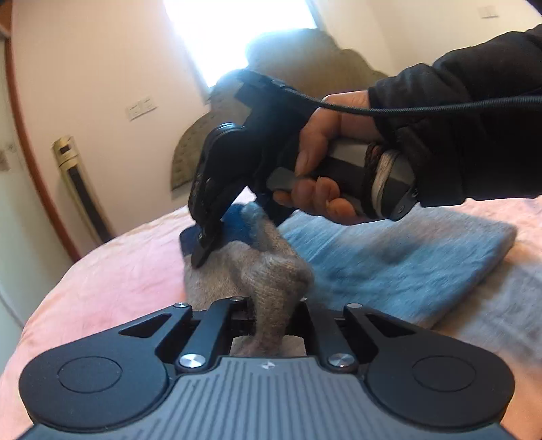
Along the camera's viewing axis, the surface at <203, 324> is 0.08 m out.
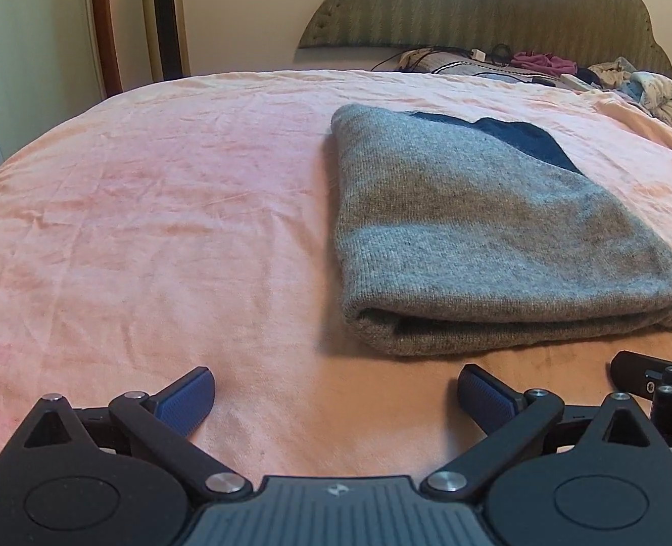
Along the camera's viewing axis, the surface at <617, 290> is 0.15 m out.
